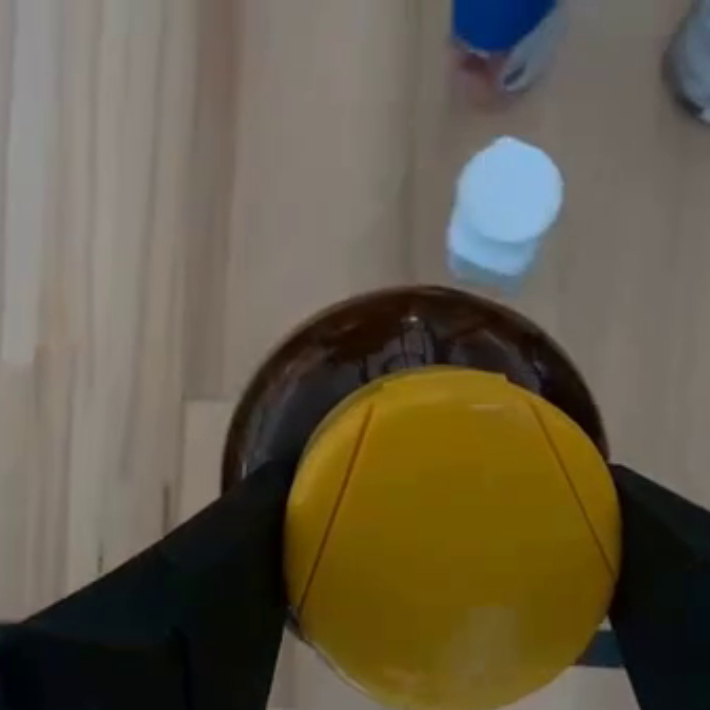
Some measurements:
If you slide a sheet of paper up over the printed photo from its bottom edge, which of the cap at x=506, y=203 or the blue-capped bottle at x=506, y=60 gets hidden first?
the cap
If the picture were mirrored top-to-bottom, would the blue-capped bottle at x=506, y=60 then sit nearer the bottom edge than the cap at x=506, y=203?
yes
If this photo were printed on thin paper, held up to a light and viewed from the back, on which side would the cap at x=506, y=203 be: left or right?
left
